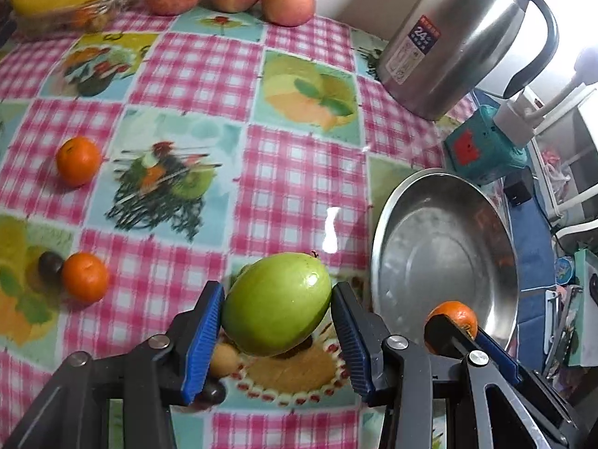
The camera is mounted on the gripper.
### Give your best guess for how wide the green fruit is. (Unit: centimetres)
To fit around the green fruit, the fingers should spread 5 centimetres.

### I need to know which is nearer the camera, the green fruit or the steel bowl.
Of the green fruit and the steel bowl, the lower depth value goes to the green fruit.

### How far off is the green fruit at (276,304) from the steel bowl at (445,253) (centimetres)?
Between the steel bowl and the green fruit, the distance is 25 centimetres.

